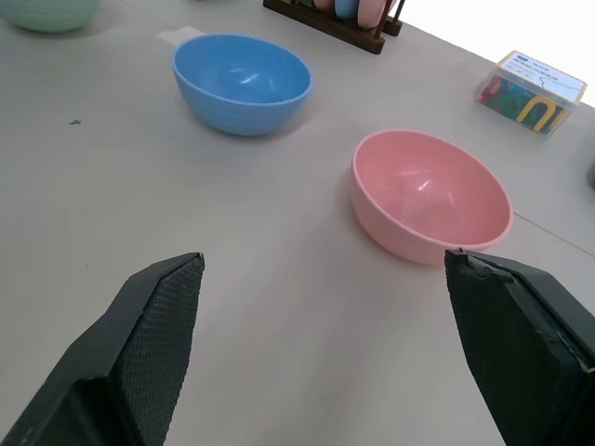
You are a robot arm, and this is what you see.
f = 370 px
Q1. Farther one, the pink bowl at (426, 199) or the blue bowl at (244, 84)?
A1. The blue bowl

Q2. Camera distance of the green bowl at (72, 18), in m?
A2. 0.379 metres

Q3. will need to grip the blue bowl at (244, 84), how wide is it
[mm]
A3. 119 millimetres

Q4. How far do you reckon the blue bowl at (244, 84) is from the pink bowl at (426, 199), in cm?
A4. 21.7 centimetres

